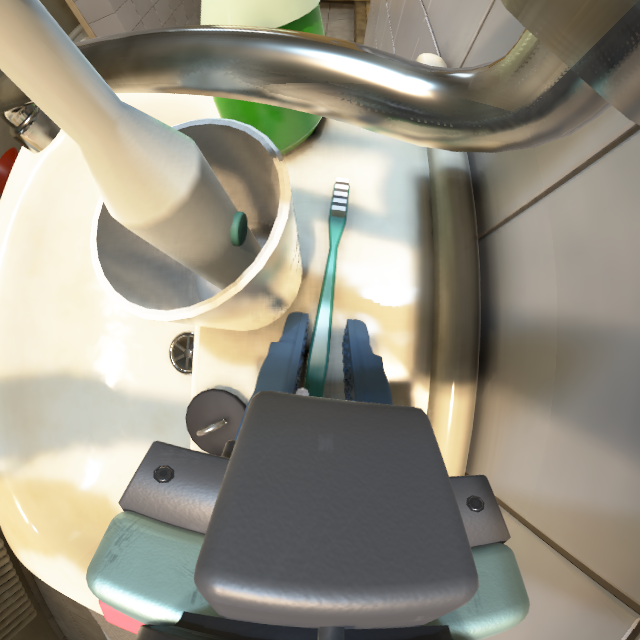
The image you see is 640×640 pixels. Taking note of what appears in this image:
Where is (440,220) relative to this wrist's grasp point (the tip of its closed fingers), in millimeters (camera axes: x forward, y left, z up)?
(1, -71, 66)

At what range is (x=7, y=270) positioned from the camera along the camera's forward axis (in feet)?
0.613

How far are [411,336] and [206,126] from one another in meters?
0.149

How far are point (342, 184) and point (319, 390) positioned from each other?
0.120 m

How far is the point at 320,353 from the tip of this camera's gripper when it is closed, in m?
0.014

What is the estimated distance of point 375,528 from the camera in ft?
0.092

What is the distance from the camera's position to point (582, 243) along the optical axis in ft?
0.272

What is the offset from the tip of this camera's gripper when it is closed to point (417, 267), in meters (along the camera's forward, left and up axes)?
(0.008, -0.056, 0.037)

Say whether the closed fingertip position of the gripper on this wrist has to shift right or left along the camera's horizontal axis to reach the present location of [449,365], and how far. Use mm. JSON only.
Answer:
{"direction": "right", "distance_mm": 69}

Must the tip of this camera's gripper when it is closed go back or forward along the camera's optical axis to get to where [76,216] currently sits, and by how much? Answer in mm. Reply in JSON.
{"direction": "forward", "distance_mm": 79}

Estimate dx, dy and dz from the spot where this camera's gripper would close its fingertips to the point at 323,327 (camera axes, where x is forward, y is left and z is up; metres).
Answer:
(-0.001, 0.001, 0.001)

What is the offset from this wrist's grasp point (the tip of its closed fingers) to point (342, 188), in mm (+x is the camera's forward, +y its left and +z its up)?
(-4, -10, 82)

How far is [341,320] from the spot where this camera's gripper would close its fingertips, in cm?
1.1

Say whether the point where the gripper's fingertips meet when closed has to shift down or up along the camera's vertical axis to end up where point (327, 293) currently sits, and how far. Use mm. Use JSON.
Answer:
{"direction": "up", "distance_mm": 20}

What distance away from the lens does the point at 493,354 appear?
0.492 ft

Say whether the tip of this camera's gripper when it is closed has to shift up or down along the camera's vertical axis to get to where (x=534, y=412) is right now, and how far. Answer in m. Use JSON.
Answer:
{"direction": "down", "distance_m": 0.036}

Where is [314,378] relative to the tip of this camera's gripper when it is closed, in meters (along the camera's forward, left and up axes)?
(-0.004, 0.006, -0.027)

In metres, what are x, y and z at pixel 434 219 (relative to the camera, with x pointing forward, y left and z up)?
(0.176, -0.073, 0.064)

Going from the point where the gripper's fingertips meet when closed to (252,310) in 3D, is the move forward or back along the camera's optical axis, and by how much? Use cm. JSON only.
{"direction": "back", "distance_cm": 5.9}
